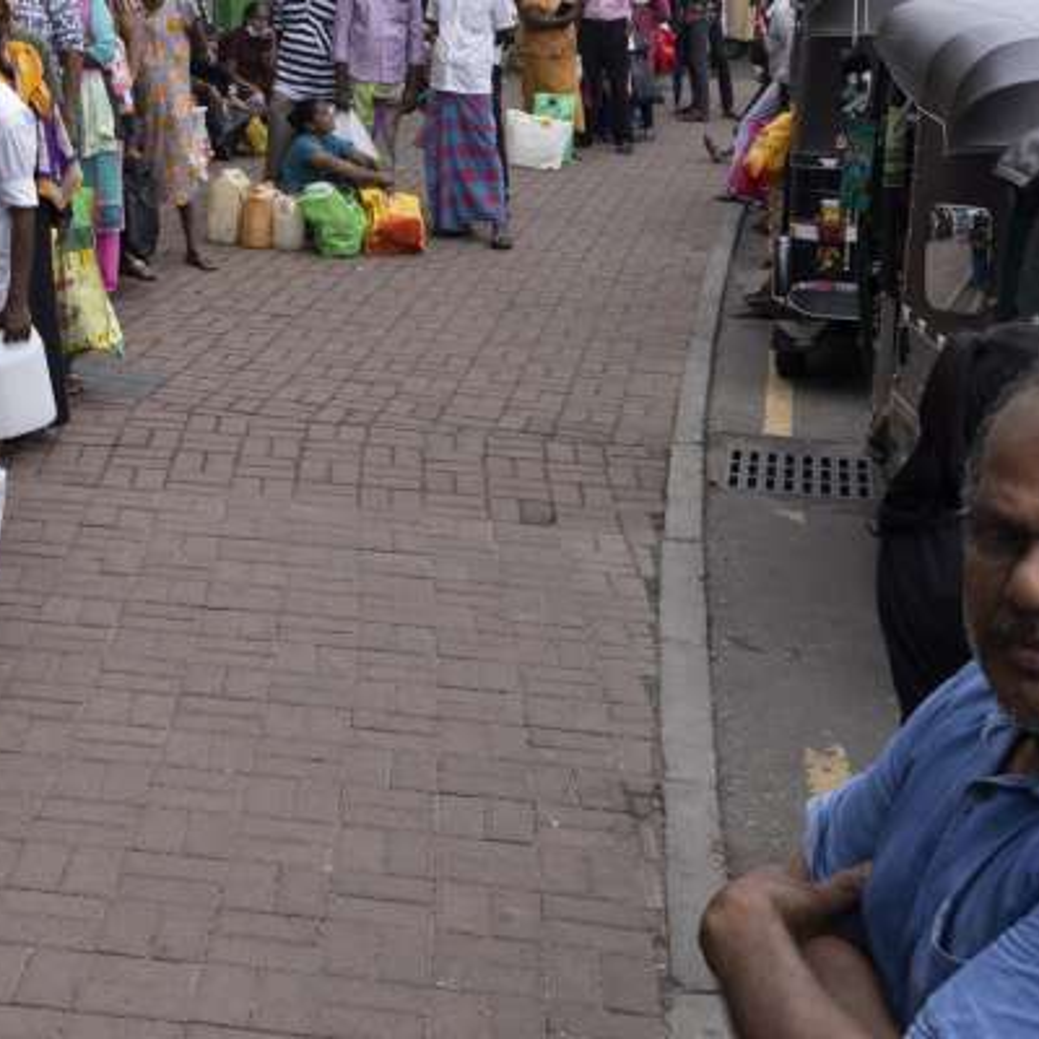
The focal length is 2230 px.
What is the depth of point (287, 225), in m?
13.492
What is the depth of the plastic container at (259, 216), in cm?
1353.1
